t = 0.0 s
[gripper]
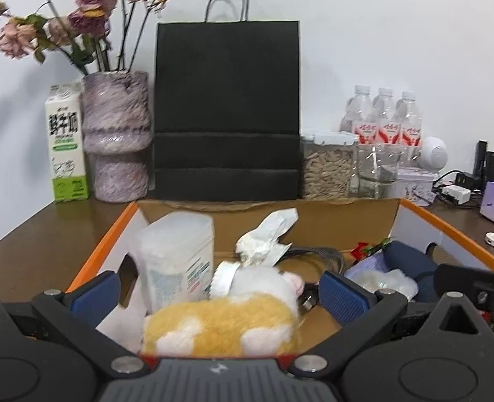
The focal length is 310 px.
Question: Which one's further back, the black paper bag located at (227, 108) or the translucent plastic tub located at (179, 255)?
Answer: The black paper bag

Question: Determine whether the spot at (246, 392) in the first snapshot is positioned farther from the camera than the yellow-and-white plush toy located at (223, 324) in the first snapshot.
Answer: No

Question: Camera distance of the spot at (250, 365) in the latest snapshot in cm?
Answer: 6.0 centimetres

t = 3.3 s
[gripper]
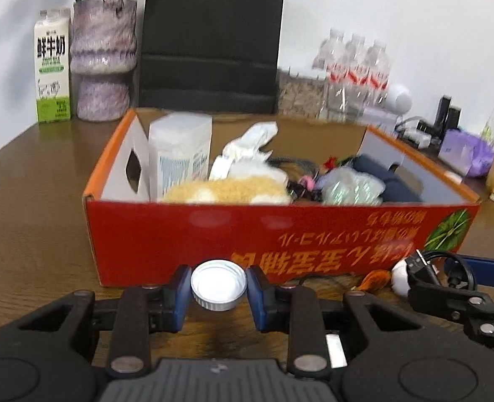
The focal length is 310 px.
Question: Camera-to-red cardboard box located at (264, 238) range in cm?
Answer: 19.3 centimetres

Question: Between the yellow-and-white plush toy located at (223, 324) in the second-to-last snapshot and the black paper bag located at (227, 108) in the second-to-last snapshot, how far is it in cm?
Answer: 41.0 centimetres

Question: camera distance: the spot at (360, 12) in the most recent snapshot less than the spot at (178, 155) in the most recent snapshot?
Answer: No

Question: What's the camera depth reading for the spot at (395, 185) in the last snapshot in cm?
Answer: 28.7 centimetres

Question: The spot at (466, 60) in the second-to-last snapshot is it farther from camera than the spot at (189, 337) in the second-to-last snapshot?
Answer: Yes

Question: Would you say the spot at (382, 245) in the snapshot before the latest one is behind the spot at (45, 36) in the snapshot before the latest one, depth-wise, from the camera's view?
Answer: No

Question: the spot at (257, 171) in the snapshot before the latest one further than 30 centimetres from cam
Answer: Yes

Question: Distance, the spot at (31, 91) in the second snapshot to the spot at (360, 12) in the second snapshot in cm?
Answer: 80.2 centimetres

